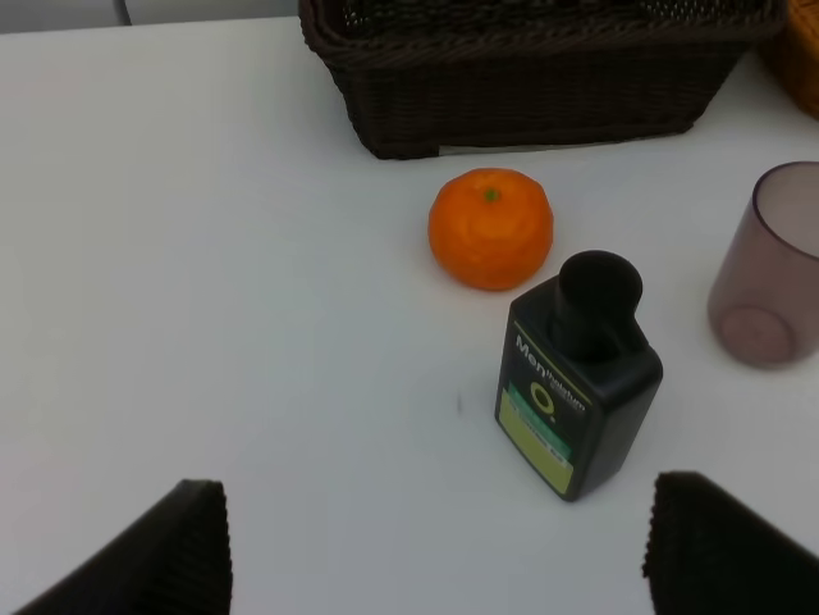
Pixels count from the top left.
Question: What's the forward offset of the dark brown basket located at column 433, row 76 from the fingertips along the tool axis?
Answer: 388 millimeters

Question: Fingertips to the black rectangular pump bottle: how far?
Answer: 202 millimeters

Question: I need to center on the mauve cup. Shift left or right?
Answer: right

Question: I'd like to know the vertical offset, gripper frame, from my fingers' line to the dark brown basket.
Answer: 22 millimeters up

